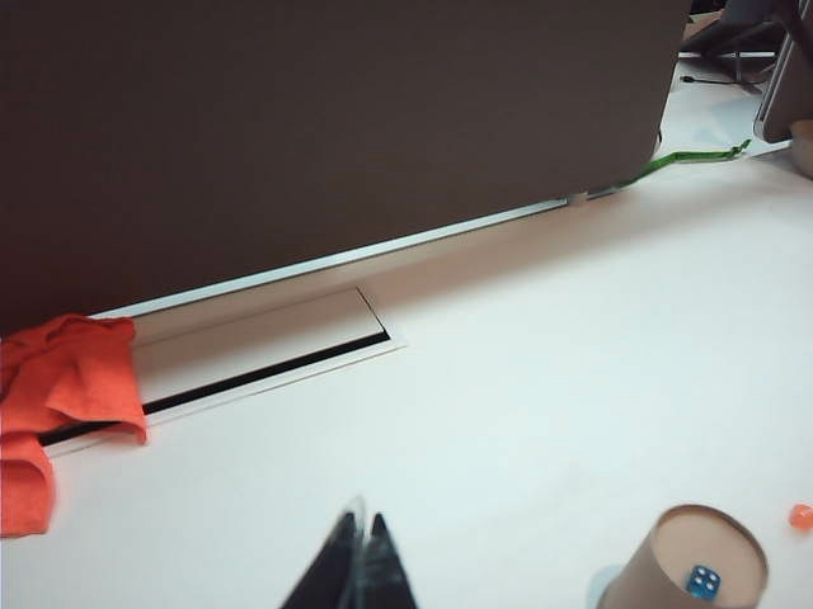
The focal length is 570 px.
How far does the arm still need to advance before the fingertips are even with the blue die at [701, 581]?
approximately 10.6 cm
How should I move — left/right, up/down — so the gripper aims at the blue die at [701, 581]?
right by 13.7 cm / down by 15.7 cm
